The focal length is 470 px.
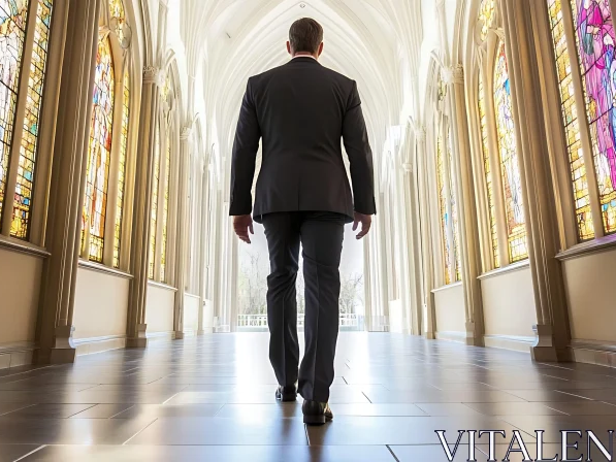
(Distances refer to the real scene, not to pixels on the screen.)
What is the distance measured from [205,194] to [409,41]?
7623 millimetres

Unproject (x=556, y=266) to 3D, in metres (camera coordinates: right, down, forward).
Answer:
(2.73, 0.39, 5.25)

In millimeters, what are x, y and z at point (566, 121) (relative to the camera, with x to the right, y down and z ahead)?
(2922, -1241, 5392)

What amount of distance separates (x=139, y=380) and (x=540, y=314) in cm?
420

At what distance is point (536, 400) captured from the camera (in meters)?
2.40

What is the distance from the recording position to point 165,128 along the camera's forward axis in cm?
1013

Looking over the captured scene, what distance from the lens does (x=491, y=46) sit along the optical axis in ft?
24.9

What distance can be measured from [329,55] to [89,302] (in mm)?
16526

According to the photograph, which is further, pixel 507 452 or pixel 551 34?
pixel 551 34

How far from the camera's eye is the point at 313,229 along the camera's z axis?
6.87 ft

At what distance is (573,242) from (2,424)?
5.29 metres

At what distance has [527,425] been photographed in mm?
1833

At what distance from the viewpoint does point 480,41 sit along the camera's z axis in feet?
26.1

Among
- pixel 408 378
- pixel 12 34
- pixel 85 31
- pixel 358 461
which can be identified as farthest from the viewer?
pixel 85 31

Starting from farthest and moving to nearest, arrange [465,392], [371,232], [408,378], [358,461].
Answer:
[371,232], [408,378], [465,392], [358,461]

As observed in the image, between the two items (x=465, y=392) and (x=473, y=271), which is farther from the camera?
(x=473, y=271)

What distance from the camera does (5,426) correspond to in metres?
1.78

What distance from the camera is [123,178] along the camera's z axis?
26.1ft

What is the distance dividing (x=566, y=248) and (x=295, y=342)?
4.07 metres

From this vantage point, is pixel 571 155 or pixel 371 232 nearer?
pixel 571 155

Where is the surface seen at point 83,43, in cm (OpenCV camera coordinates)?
(-261, -217, 543)

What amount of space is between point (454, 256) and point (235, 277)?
41.7 ft

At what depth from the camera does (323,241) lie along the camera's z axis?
6.83ft
